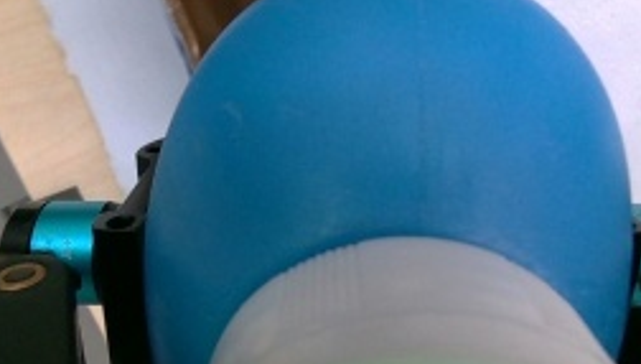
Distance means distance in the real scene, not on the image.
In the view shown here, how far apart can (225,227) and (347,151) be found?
0.068ft

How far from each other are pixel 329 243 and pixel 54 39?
0.356 metres

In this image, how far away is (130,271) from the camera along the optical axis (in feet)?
0.316

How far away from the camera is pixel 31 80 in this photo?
14.73 inches

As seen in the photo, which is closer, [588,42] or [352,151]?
[352,151]

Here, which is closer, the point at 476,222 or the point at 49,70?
the point at 476,222

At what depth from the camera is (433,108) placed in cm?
7.8

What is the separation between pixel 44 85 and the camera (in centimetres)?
37.5

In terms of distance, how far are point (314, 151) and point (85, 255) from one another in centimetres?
4.8

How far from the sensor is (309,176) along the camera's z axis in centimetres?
7.7

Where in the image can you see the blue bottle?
(392, 164)

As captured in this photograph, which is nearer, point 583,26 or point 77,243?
point 77,243

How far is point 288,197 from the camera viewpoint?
7.7 cm

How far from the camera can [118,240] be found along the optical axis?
0.095m

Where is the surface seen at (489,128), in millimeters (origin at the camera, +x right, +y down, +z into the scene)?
(24, -8, 79)

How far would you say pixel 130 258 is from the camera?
96mm

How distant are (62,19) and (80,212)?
0.308 m

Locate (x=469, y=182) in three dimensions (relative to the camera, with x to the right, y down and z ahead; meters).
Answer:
(0.020, 0.000, 0.077)
